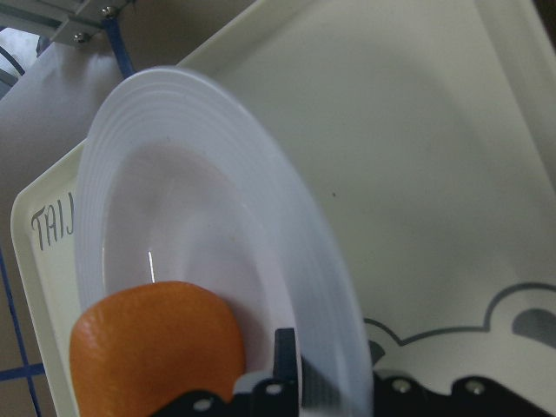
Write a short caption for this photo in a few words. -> White dish and orange object over a tray
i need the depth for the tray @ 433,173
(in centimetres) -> 16.1
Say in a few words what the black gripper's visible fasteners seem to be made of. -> Metal
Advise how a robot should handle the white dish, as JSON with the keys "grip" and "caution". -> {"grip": "pinch the rim firmly but gently", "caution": "move slowly and keep it from slipping or knocking the tray"}
